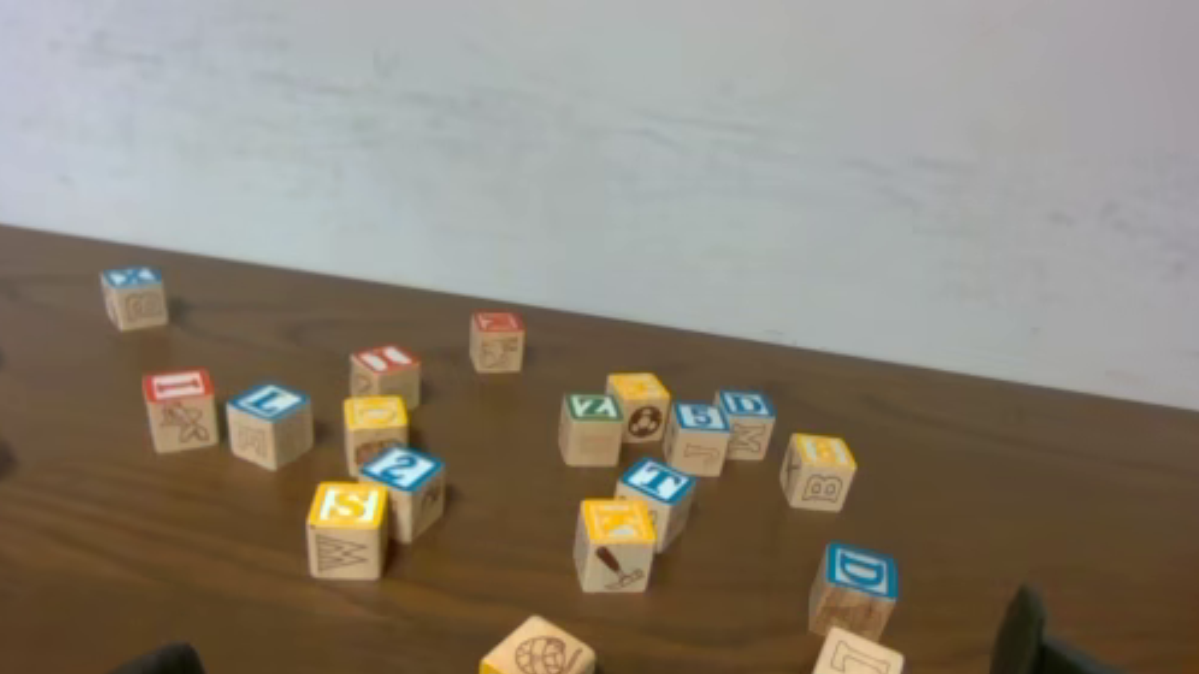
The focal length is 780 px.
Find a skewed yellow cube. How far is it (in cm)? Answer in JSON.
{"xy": [371, 412], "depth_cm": 39.5}
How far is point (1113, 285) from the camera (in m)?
0.580
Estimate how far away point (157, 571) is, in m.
0.326
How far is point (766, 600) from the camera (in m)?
0.361
